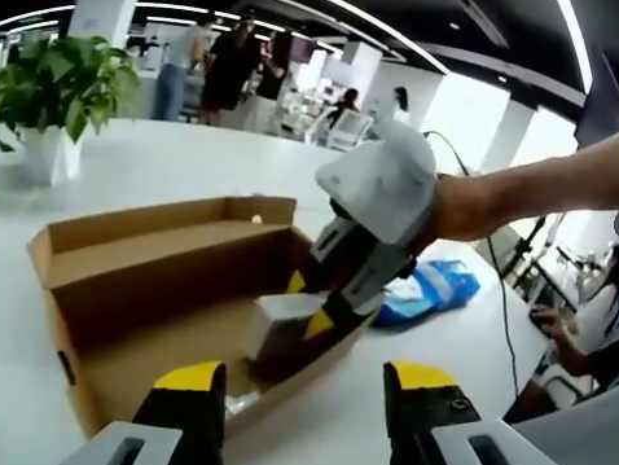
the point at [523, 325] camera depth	513 mm
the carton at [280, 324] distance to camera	218 mm
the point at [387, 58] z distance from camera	5530 mm
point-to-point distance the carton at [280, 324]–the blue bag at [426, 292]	313 mm
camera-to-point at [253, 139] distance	996 mm
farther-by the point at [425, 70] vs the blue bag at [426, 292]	4548 mm
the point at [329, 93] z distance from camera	3940 mm
